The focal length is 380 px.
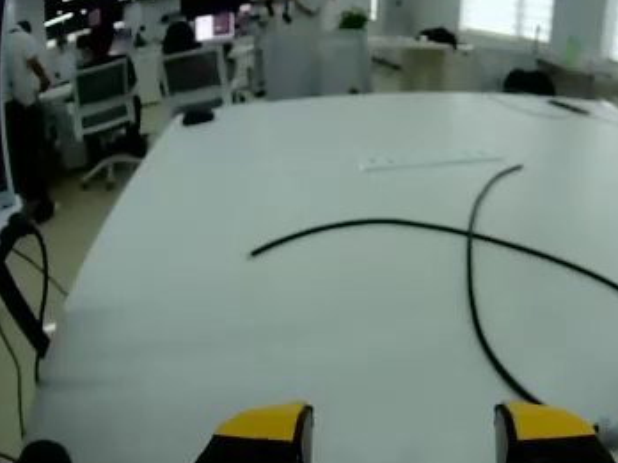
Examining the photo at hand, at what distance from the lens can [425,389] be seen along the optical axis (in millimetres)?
247

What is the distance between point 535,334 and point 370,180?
11.34 inches

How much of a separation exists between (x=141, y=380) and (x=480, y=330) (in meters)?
0.285

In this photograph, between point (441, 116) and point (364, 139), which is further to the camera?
point (441, 116)

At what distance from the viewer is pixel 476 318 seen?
28.7 centimetres

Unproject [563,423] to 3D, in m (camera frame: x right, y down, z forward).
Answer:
(0.064, 0.052, 0.073)

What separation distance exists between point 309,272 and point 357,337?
8.8cm

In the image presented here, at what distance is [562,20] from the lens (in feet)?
6.195

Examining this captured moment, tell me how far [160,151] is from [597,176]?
735 millimetres

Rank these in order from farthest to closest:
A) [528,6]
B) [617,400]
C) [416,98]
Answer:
[528,6] → [416,98] → [617,400]

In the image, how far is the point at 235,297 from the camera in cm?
33.9

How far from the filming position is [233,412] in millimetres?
249

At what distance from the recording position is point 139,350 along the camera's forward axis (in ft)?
0.976

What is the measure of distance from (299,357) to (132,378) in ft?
0.480

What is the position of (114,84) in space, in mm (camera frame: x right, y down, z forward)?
(-1416, -991, 2236)

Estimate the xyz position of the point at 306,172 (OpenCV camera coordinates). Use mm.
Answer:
(-5, -79, 508)

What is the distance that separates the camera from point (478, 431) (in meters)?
0.212

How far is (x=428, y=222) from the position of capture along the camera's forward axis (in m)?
0.402

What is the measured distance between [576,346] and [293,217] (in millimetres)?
322

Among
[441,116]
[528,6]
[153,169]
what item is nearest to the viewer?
[153,169]

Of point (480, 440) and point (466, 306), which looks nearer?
point (480, 440)

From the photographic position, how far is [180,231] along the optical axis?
427 mm
